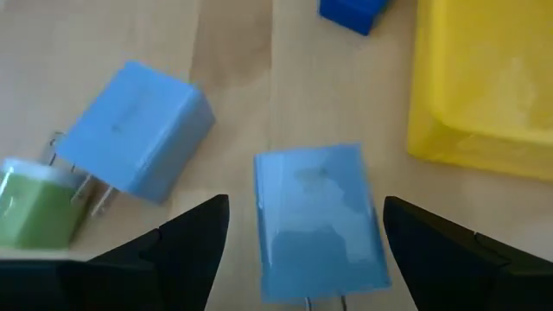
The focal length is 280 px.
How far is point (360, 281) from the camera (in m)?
0.090
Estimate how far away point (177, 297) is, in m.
0.067
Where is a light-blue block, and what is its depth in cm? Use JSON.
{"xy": [319, 219], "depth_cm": 9.8}
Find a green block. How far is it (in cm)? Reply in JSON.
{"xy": [30, 207], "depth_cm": 11.0}
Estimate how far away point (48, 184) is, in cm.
11.3
